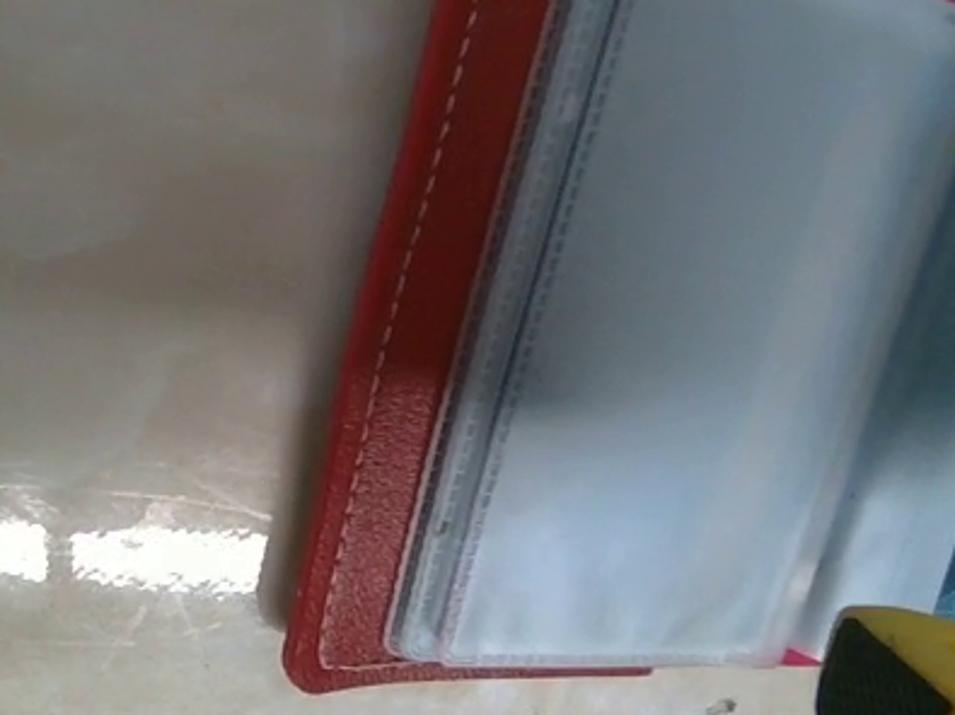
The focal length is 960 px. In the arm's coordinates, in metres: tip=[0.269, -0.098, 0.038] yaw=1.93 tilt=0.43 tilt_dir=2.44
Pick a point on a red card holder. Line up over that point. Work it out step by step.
Red card holder: pixel (409, 387)
Where the gripper would land: (325, 555)
Offset right in the picture ≈ 0.010 m
Offset up in the picture ≈ 0.020 m
Picture right, in the arm's axes = (cos(yaw), sin(yaw)) = (cos(1.93), sin(1.93)) = (-0.352, 0.936)
Picture up, in the arm's axes = (-sin(yaw), cos(yaw)) = (-0.936, -0.352)
Move = offset right · picture right + offset up · picture up = 0.010 · (-0.352, 0.936) + 0.020 · (-0.936, -0.352) = (-0.022, 0.002) m
Goal = tip + move = (0.269, -0.098) + (-0.022, 0.002) = (0.247, -0.096) m
Distance to move = √((-0.022)² + 0.002²) = 0.022 m
Already lined up (within 0.02 m)? 0.022 ≥ 0.02, so no
